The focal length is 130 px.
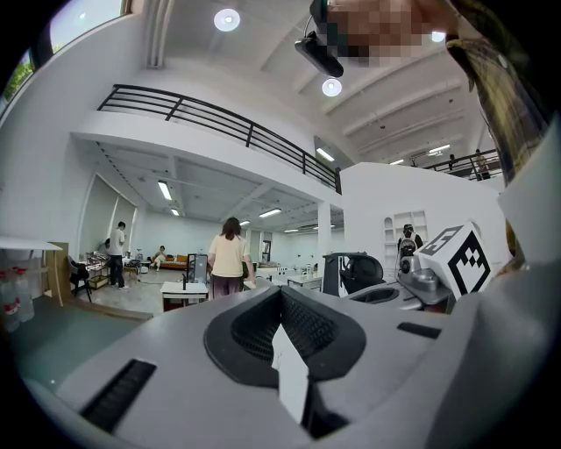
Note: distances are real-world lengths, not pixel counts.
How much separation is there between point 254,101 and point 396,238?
4774mm

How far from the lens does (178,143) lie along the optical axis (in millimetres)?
1491

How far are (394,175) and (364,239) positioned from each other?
178.5 cm

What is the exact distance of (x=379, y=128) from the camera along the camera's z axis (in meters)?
4.040

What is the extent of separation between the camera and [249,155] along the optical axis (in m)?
2.157

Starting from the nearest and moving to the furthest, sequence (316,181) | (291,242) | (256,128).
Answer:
1. (256,128)
2. (316,181)
3. (291,242)

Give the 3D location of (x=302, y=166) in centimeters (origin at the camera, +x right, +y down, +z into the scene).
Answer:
(62.9, -147.9, 325.0)

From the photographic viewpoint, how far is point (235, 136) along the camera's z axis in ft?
7.251

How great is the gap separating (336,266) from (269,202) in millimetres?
2691

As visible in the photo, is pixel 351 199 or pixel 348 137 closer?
pixel 351 199

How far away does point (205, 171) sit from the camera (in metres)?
2.508

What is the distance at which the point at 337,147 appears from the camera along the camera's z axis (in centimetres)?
454.2

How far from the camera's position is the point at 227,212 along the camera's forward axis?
5271 millimetres

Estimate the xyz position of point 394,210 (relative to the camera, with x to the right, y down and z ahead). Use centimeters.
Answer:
(266.2, -29.3, 244.1)

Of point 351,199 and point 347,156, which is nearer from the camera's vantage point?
point 351,199

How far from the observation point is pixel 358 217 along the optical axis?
3220 mm

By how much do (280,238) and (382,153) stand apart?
7174 millimetres

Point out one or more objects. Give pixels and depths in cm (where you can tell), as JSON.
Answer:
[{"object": "balcony railing", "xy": [220, 118], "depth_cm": 212.8}, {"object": "standing person", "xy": [229, 257]}]
